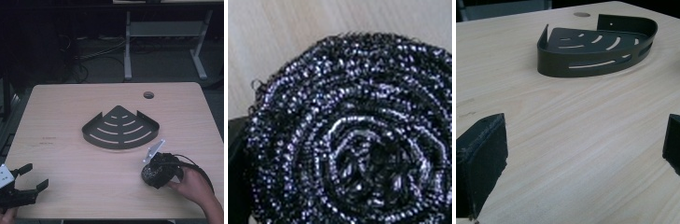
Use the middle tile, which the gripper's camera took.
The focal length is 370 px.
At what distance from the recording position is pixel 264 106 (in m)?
0.072

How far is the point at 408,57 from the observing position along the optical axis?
70mm

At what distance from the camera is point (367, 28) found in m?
0.121

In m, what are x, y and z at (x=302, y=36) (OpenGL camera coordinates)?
(-0.012, 0.024, -0.120)

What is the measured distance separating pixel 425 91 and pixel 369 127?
1.2 centimetres

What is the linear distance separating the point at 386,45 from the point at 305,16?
0.058 m

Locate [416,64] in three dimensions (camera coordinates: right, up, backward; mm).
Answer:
(14, 9, -70)

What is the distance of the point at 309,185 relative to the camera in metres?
0.065

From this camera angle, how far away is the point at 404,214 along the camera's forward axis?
0.210ft

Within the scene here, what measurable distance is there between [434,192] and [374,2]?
0.076m

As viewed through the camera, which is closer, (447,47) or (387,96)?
(387,96)

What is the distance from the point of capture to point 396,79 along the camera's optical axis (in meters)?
0.068

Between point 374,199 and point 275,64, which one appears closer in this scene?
point 374,199

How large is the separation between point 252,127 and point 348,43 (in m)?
0.025

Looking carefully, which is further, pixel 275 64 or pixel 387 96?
pixel 275 64

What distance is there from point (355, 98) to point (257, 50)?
0.062 metres

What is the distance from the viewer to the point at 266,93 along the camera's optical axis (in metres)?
0.072

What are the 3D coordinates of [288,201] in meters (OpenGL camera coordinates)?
(-0.009, -0.016, -0.065)

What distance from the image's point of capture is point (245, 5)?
12.0 centimetres

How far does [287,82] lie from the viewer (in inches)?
2.79
